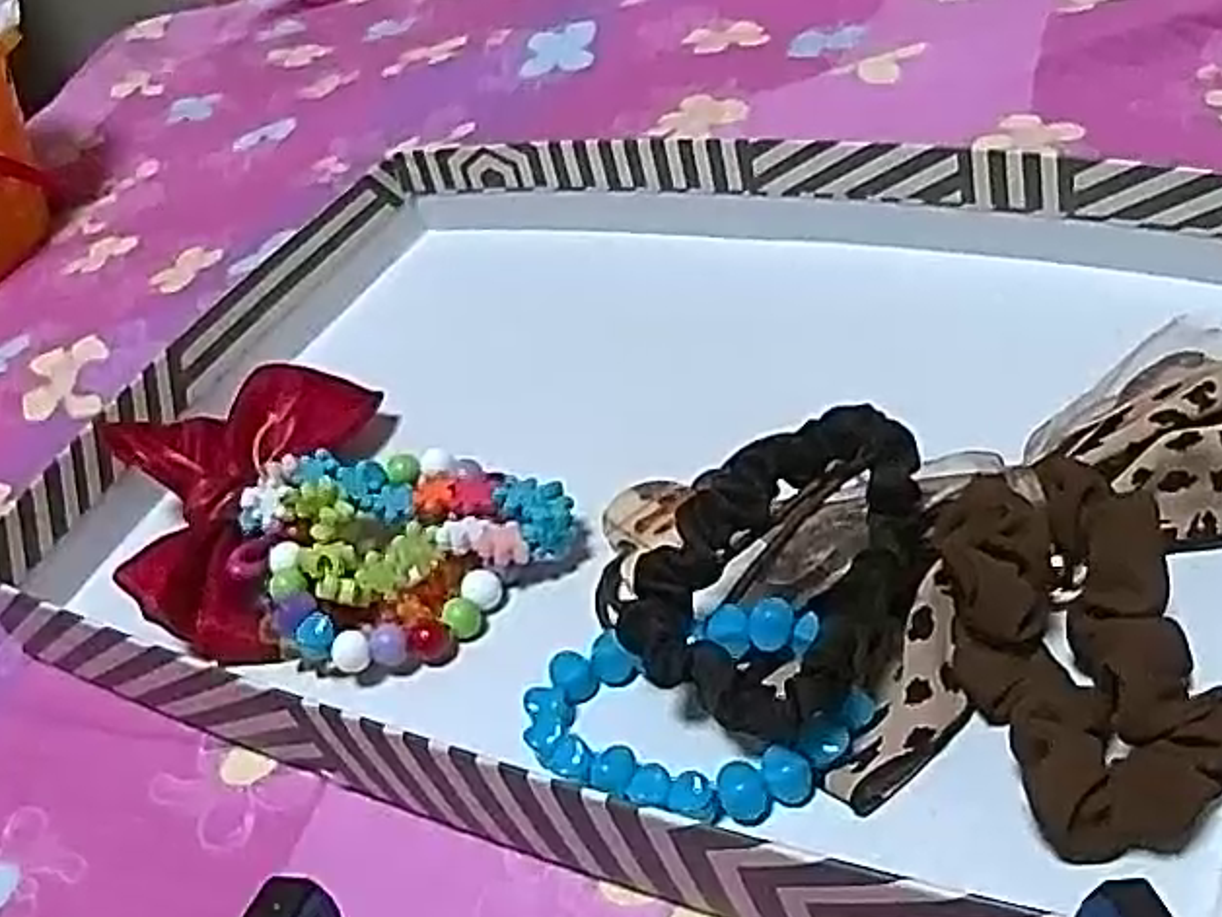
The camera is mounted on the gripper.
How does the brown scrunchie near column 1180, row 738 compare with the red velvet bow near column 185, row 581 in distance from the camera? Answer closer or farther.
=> Closer.
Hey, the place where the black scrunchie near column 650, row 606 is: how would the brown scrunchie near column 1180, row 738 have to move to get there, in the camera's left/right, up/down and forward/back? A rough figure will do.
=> Left 0.09 m, up 0.02 m and forward 0.05 m.
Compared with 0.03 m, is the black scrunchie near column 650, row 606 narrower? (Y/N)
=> N.
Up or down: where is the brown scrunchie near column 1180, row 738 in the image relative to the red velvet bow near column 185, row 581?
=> Down.
